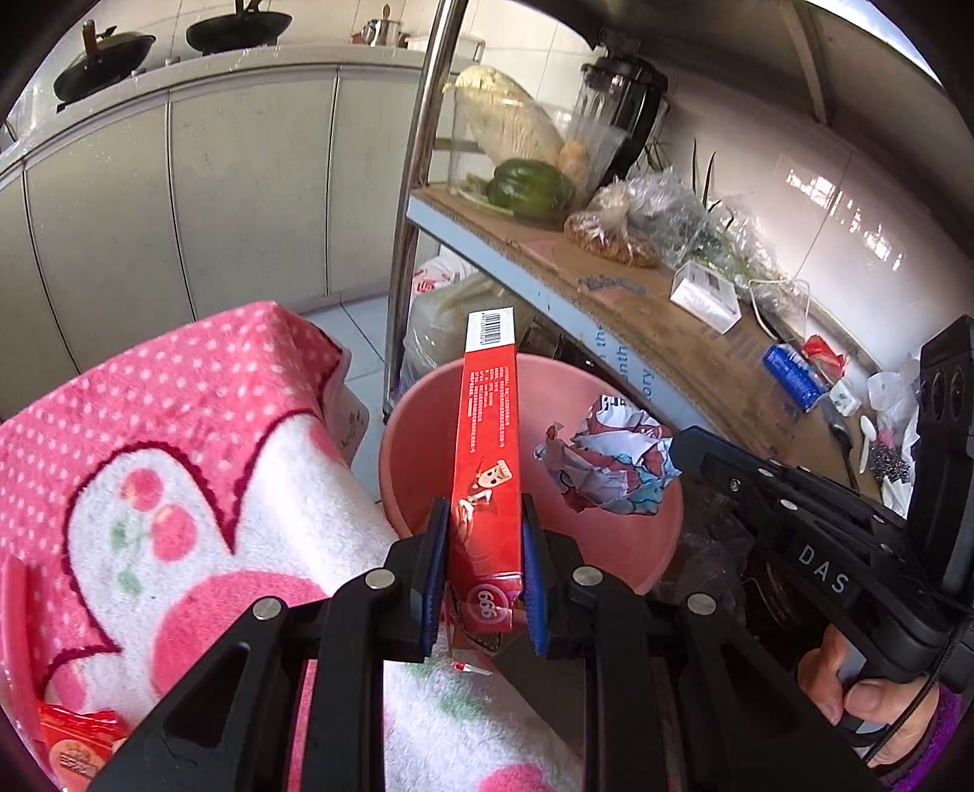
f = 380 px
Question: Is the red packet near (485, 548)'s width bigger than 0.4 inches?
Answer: yes

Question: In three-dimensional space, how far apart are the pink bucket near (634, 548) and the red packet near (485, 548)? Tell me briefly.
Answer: Best guess: 7.8 inches.

